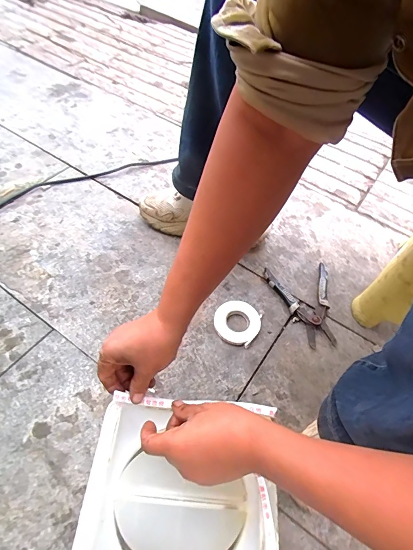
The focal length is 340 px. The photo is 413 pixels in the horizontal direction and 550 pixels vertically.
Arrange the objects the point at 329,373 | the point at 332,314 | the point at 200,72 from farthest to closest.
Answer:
1. the point at 332,314
2. the point at 329,373
3. the point at 200,72

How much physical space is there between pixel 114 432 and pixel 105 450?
0.02 meters

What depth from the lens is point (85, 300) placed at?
60.0 cm

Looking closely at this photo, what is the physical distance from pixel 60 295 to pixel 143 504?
36.3 cm

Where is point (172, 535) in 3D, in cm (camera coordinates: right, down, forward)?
(-4.0, 30.4, 39.4)

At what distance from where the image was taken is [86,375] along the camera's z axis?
51.9 centimetres

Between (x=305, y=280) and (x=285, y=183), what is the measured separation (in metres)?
0.37

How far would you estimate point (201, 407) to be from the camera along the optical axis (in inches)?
13.33

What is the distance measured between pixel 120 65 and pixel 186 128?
88.3 centimetres

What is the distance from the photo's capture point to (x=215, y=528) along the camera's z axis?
0.40 metres

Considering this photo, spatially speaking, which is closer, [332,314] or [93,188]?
[332,314]

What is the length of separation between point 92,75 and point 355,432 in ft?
4.12

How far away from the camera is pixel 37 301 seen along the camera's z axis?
1.945ft

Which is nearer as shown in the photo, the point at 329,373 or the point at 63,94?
the point at 329,373

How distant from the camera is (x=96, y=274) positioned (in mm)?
634

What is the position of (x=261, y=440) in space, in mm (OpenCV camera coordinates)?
(47, 141, 287)

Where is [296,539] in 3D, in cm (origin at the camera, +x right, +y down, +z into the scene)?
(11.1, 32.5, 41.6)

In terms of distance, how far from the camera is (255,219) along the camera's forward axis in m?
0.32

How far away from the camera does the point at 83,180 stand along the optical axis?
0.79 metres

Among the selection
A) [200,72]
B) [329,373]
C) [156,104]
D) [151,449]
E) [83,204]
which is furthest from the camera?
[156,104]

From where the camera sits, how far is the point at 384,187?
822mm

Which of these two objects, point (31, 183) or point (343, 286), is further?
point (31, 183)

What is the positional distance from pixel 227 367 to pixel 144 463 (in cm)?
18.0
